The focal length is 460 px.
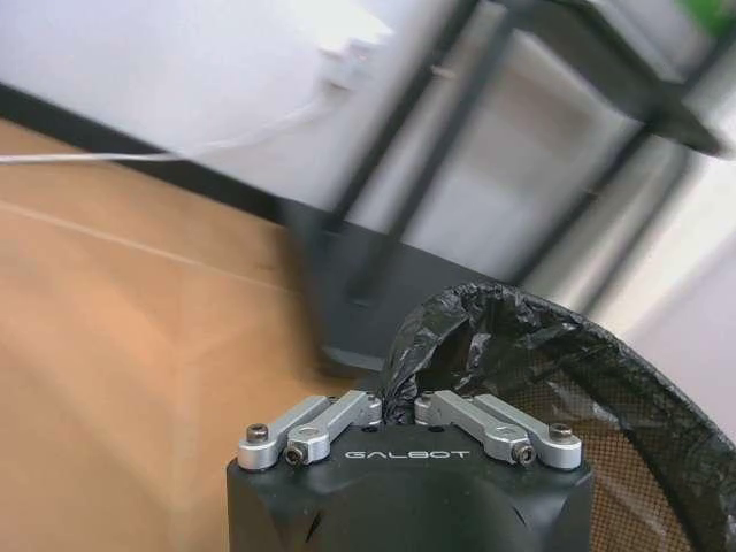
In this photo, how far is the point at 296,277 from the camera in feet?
2.818

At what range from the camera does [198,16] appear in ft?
2.371

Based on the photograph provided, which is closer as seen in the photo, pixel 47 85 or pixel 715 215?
pixel 47 85

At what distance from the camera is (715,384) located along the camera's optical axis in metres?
1.171

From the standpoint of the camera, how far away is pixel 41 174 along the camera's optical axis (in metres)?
0.686

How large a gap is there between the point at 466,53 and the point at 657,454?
0.793m

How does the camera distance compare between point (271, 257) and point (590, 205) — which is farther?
point (590, 205)

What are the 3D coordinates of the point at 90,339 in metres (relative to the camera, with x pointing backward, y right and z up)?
(-0.513, -0.317, -0.065)

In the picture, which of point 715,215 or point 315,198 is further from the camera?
point 715,215

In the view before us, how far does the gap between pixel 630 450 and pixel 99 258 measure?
644 millimetres

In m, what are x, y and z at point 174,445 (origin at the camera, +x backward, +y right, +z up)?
(-0.471, -0.203, -0.169)

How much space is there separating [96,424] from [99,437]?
0.014m

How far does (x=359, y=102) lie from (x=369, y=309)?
416 mm

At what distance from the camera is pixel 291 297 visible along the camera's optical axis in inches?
31.58

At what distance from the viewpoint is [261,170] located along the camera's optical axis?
905 mm

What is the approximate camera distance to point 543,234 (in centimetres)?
109.5

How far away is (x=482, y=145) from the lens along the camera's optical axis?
1.001 m

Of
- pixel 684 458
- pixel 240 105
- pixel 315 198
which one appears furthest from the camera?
pixel 315 198

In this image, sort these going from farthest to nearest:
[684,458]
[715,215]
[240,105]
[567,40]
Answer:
[715,215] → [240,105] → [567,40] → [684,458]

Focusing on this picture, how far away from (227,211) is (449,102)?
1.621 ft

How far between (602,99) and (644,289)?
0.533 metres

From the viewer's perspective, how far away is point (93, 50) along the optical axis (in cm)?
71.4

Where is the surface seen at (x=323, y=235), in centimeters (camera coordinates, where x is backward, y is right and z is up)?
(-84.7, -8.5, 8.8)
